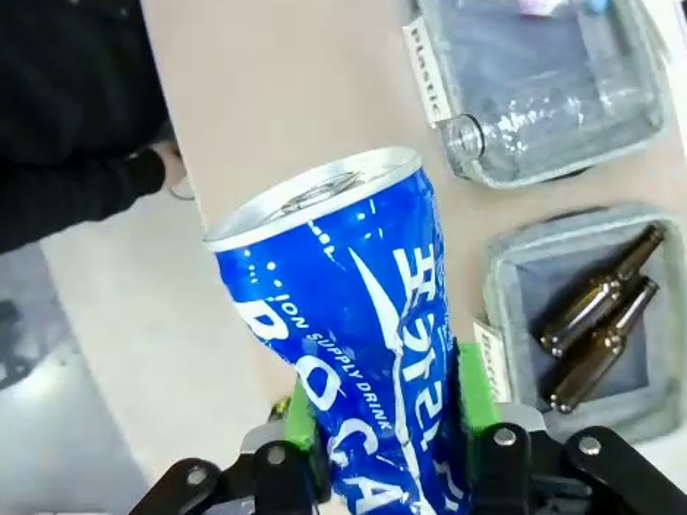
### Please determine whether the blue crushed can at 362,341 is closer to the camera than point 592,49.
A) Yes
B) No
A

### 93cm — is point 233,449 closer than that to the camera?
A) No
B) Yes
A

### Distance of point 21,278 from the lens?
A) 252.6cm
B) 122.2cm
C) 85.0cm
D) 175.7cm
D

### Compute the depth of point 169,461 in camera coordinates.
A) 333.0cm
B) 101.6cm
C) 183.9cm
C

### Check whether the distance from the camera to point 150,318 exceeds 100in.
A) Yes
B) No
B

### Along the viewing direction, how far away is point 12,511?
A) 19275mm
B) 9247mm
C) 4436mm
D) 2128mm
D

